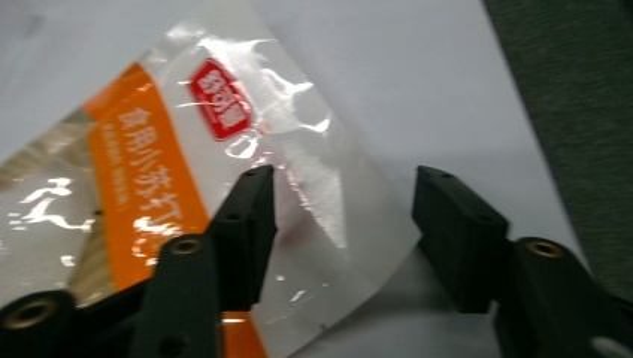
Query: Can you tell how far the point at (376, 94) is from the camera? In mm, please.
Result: 144 mm or so.
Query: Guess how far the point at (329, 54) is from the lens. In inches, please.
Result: Somewhere near 6.4 in.
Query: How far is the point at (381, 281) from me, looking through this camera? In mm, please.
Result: Roughly 111 mm from the viewpoint.
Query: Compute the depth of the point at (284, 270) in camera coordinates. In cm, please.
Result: Somewhere near 10.6 cm.
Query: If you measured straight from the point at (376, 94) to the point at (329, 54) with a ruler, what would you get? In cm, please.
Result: roughly 3.7 cm
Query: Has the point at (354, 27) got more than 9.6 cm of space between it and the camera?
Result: yes
